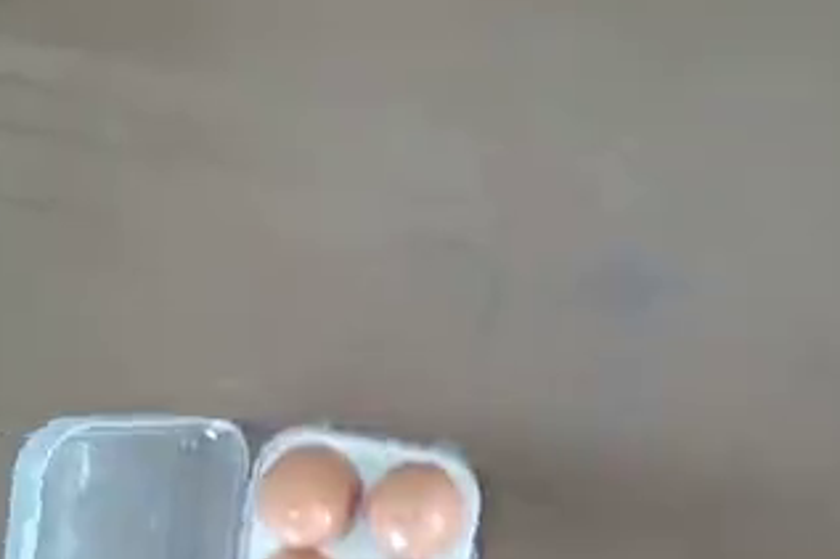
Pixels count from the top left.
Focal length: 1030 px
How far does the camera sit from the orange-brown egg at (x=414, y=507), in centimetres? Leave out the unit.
43.9
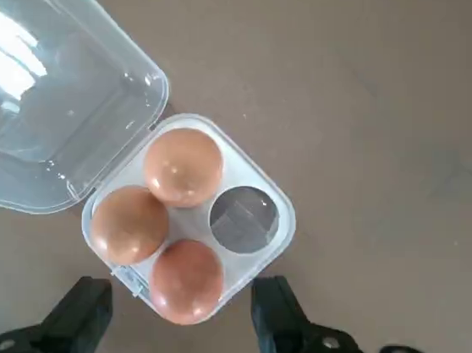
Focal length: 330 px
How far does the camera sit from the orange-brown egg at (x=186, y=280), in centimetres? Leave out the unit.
17.8
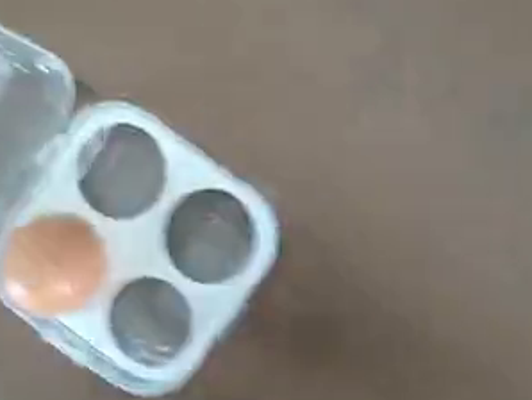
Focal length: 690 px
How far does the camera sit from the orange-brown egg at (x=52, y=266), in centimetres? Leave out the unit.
27.5
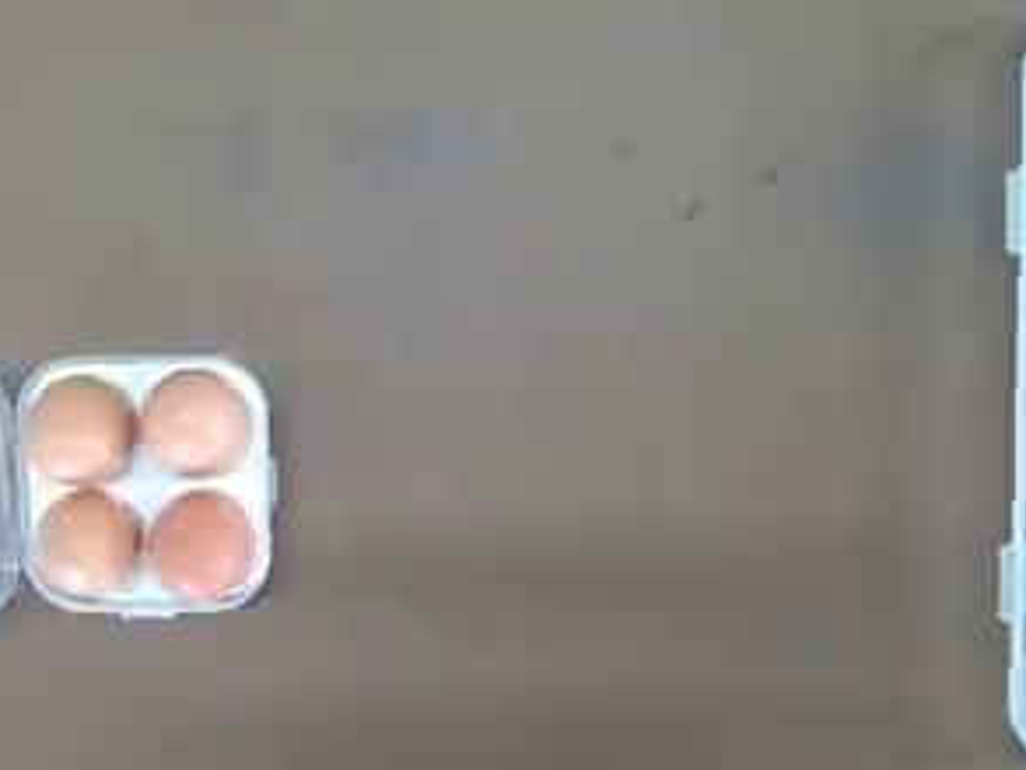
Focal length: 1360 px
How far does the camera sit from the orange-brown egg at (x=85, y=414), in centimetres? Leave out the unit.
52.4
